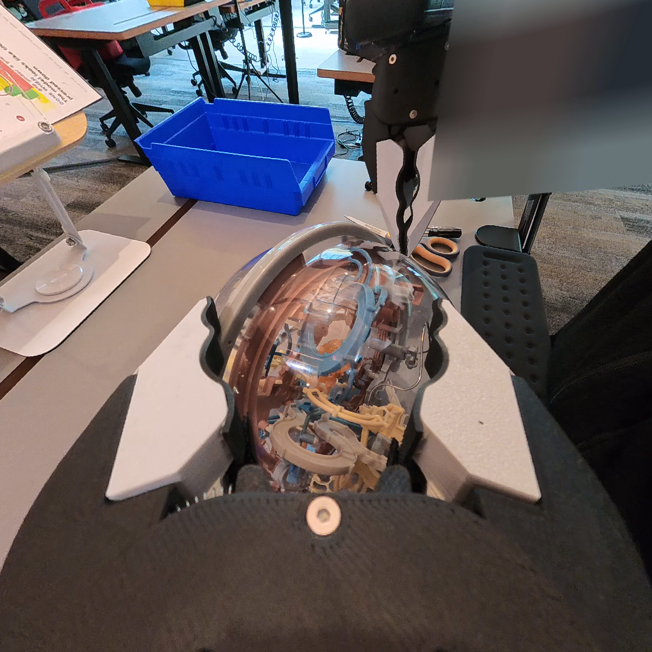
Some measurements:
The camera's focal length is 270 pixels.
(1) Of the bright blue bin at [240, 162] and the light grey table at [148, 338], which sits deeper in the scene?
Solution: The bright blue bin.
(2) Which of these is closer to the viewer: the point at [15, 561] or the point at [309, 375]?
Solution: The point at [15, 561] is closer to the camera.
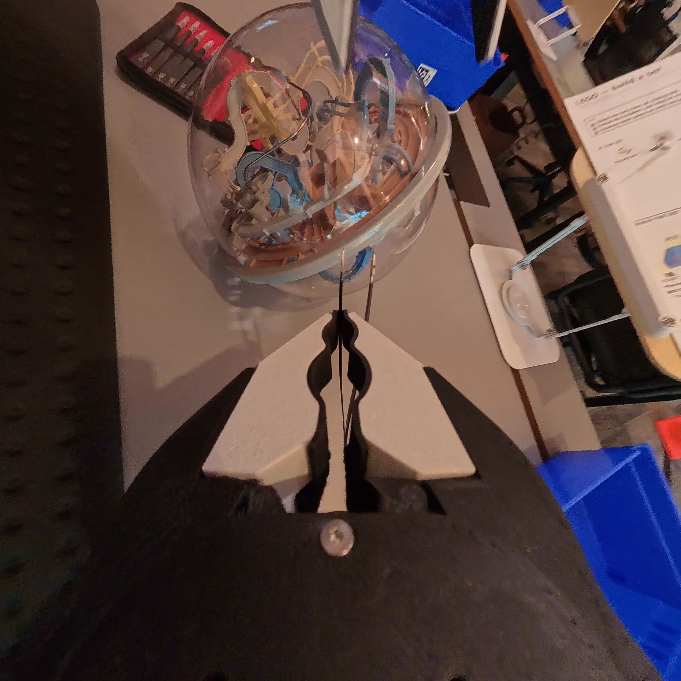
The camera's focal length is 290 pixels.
(3) Of the white tray at [512, 305] and the ball at [313, 166], which sits deeper in the scene?
Solution: The white tray.
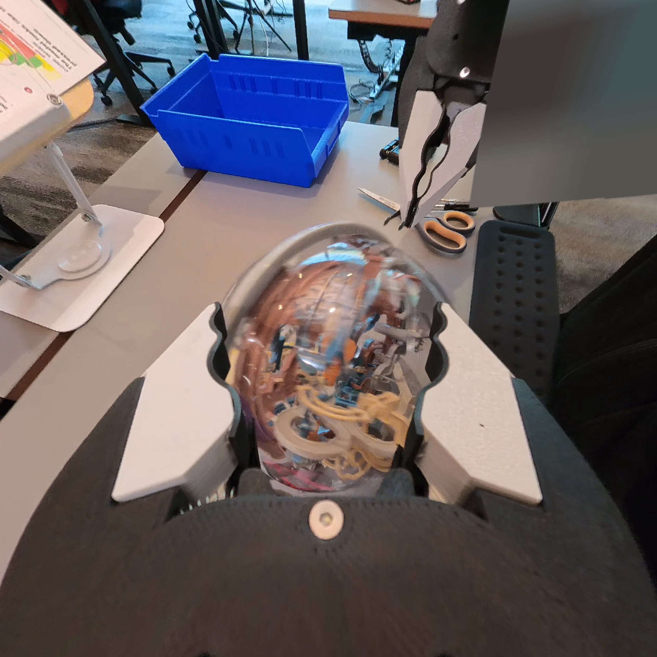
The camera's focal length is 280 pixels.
(4) Of the point at [17, 437] and the document stand at [71, 248], which sits deeper in the scene?
Solution: The document stand at [71, 248].
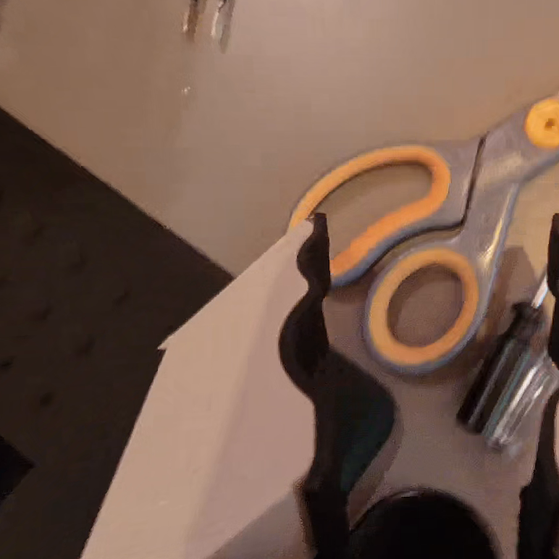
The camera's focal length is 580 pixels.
(5) Of the point at [379, 83] and the point at [301, 248], which sits deeper in the scene?
Solution: The point at [379, 83].
